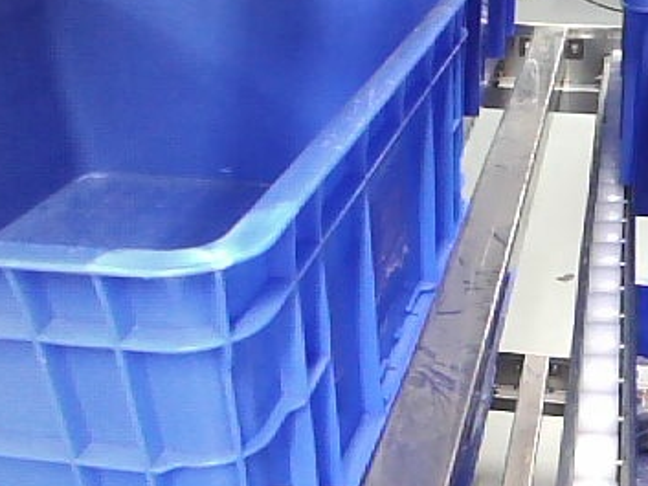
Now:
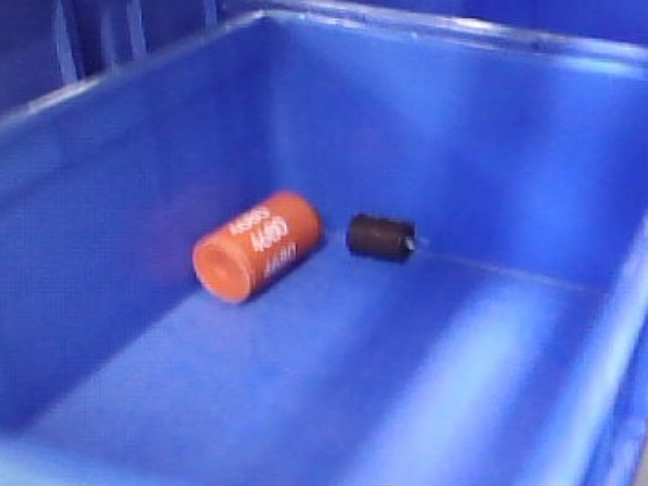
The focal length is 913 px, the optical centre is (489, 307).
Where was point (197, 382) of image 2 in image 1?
hidden
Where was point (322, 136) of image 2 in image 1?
[109, 78]
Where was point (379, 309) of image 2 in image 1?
[185, 227]
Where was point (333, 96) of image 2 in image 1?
[113, 36]
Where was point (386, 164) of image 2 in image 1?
[176, 97]
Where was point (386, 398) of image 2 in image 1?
hidden
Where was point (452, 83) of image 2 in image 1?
[226, 9]
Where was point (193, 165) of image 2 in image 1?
out of view
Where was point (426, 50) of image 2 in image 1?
out of view
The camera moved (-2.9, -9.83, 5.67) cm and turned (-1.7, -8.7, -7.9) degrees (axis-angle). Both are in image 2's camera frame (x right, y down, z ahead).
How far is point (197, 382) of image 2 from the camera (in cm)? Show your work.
Same point in image 1: hidden, so can't triangulate
Depth ≈ 52.8 cm
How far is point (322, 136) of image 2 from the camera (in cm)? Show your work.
Same point in image 1: (109, 78)
Lens distortion: small
Without the rotation = (109, 78) rotated by (1.7, 8.7, 7.9) degrees = (295, 21)
Parallax in y = 21 - 136 = -115 px
Pixels from centre = 21 - 307 = -286 px
Depth = (focal length × move down - pixels from centre × move ahead) / parallax = (913 × (-9.83) - (-286) × 5.67) / (-115) = (-8974.79 - (-1621.62)) / (-115) = -7353.17 / (-115) = 63.9 cm
